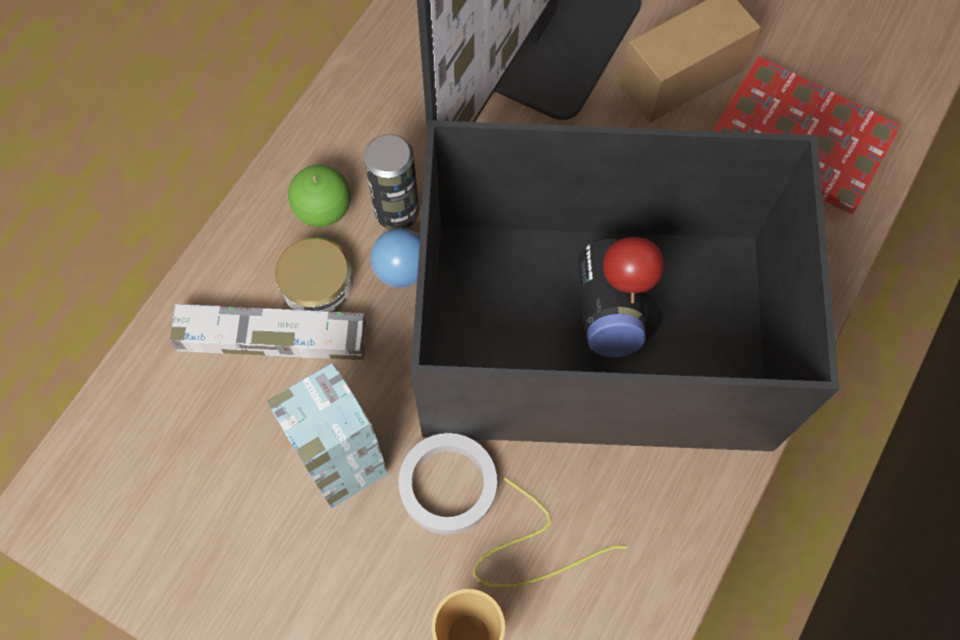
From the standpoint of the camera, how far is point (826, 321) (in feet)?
3.13

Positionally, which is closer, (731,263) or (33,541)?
(33,541)

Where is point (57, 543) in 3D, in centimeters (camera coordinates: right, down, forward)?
(-44.0, 23.3, 109.5)

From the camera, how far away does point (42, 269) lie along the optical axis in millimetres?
2115

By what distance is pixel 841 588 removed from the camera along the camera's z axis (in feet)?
5.77

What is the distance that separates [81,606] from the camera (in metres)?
1.87

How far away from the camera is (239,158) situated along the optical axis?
87.03 inches

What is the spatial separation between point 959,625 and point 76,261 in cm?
170.9

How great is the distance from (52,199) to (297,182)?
3.943ft

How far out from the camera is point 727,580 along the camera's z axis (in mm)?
1897

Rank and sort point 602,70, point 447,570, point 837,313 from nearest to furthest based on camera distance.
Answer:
point 447,570
point 837,313
point 602,70

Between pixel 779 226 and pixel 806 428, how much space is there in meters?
0.98

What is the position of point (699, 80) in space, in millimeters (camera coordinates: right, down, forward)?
(263, -287, 1261)

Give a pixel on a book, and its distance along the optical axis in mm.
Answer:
(821, 114), 1271 mm

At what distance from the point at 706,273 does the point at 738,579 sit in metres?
0.89

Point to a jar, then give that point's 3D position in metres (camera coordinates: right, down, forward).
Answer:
(608, 307), at (0.130, -0.013, 1.064)

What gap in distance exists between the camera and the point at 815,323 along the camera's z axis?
98.6cm

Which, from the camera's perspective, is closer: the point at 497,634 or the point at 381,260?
the point at 497,634

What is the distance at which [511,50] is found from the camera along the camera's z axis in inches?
46.66
